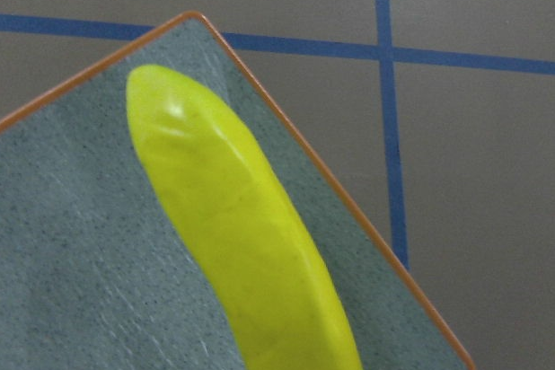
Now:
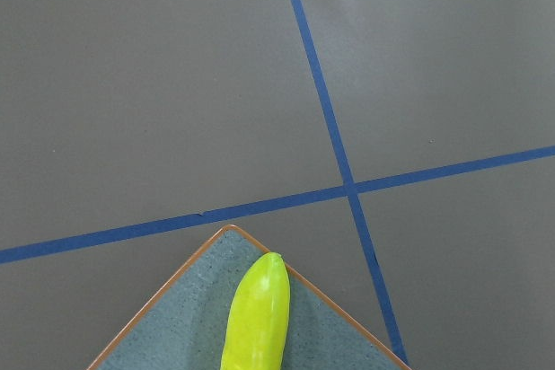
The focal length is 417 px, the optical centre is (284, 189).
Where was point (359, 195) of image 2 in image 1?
[395, 64]
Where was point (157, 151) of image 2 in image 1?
out of view
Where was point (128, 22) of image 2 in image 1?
out of view
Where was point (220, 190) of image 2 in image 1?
[208, 8]
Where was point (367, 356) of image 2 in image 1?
[357, 252]
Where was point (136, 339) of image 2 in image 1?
[21, 138]
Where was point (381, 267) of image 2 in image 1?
[402, 162]
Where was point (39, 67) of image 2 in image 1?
out of view
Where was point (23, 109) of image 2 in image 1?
out of view
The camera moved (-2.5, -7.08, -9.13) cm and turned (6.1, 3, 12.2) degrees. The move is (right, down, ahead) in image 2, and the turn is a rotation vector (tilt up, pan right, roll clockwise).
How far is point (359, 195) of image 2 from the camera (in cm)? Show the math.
Match in image 1: (395, 64)
Lens distortion: small
With the camera's turn undone = (395, 64) rotated by (-6.1, -3, -12.2) degrees = (346, 94)
Shift in y = 94 − 195 = -101 px
Pixels from centre = 94 − 189 = -95 px
Depth = (focal length × move down − pixels from centre × move ahead) ÷ shift = (417 × (-7.08) − (-95) × (-9.13)) ÷ (-101) = (-2952.36 − 867.35) ÷ (-101) = -3819.71 ÷ (-101) = 37.8 cm
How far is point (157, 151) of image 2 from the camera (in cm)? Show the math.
Match in image 1: out of view, so can't triangulate
Estimated depth ≈ 35.0 cm
